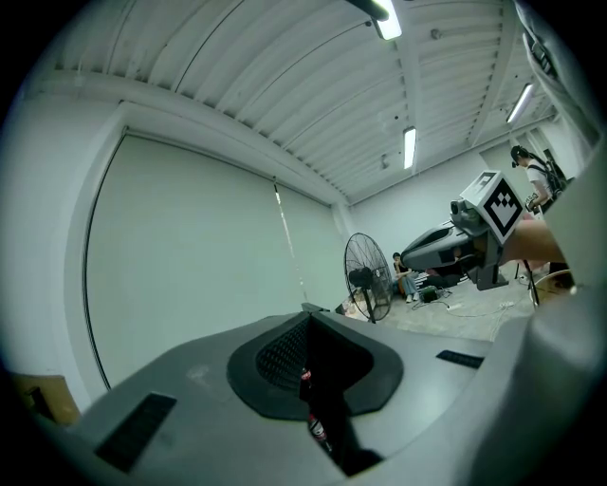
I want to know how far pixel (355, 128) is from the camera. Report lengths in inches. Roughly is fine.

61 in.

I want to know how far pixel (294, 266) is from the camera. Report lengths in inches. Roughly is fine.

60 in.

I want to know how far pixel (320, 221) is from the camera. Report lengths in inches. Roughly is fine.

94 in.

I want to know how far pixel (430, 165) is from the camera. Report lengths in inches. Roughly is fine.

97 in.

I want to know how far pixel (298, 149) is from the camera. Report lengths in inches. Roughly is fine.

69 in.

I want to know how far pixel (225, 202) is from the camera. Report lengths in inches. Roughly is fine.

43 in.

